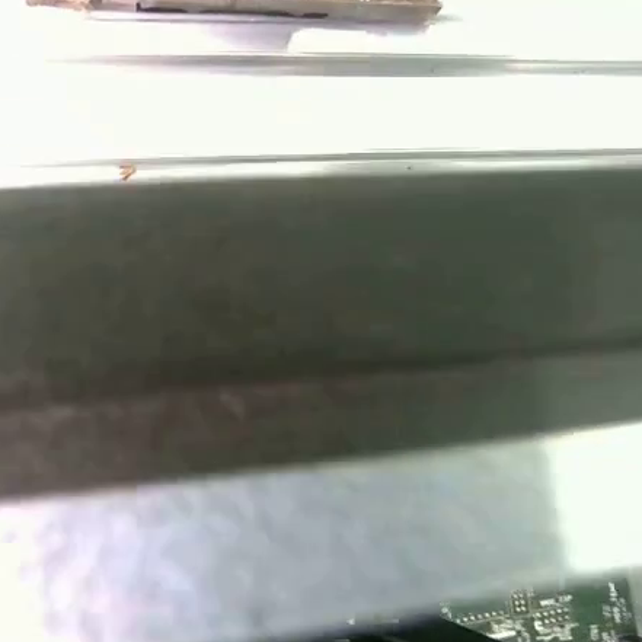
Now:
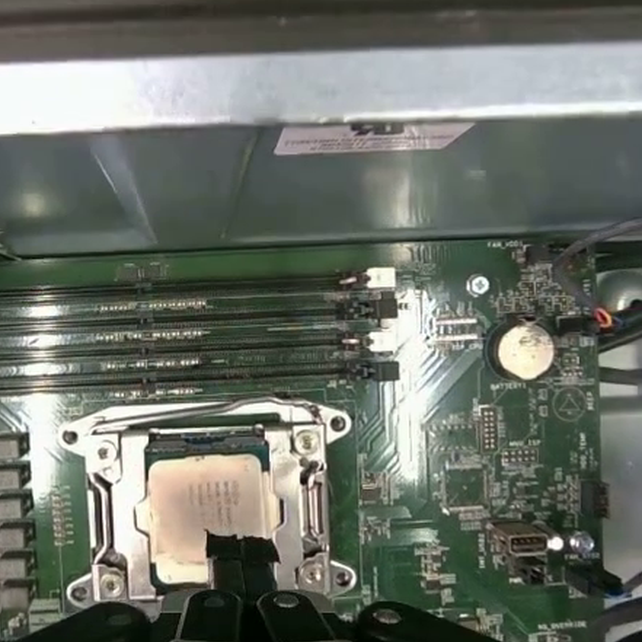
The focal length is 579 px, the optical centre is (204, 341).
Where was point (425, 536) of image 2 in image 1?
out of view
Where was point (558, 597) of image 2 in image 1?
out of view
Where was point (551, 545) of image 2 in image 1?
out of view
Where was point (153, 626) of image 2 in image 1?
on the gripper
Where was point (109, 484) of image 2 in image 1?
out of view
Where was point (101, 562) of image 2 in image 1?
out of view
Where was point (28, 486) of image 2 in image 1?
out of view
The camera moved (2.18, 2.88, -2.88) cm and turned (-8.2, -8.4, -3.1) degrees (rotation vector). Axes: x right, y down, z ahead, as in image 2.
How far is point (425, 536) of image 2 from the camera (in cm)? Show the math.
In image 1: out of view, so can't triangulate
Depth by eye ≈ 20.9 cm
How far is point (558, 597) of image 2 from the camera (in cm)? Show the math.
In image 1: out of view, so can't triangulate
Depth by eye ≈ 21.0 cm
